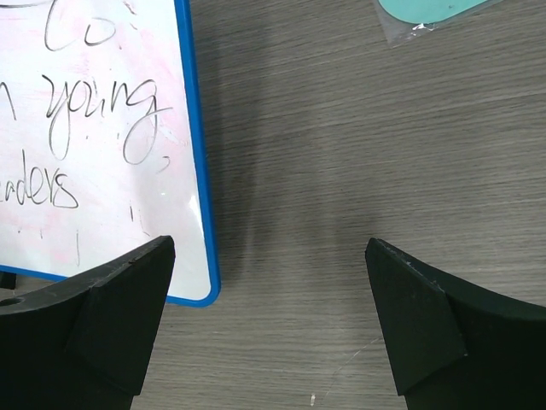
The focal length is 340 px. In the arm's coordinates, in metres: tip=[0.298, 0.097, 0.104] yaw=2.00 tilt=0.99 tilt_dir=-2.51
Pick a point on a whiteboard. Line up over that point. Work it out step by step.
Whiteboard: pixel (103, 161)
Spot straight below the gripper: (308, 240)
Error right in the picture ≈ -0.105 m
Error up in the picture ≈ 0.046 m
Picture right, in the arm's axes = (cos(yaw), sin(yaw)) = (cos(2.00), sin(2.00)) = (-0.416, 0.909)
Picture up, in the arm's axes = (-sin(yaw), cos(yaw)) = (-0.909, -0.416)
Move = error right × picture right + error up × picture up = -0.105 × (-0.416, 0.909) + 0.046 × (-0.909, -0.416) = (0.002, -0.115) m
Target = tip + move = (0.298, 0.097) + (0.002, -0.115) = (0.300, -0.018) m
Distance to move = √(0.002² + (-0.115)²) = 0.115 m
Lined up before moving (within 0.02 m)? 0.115 ≥ 0.02, so no
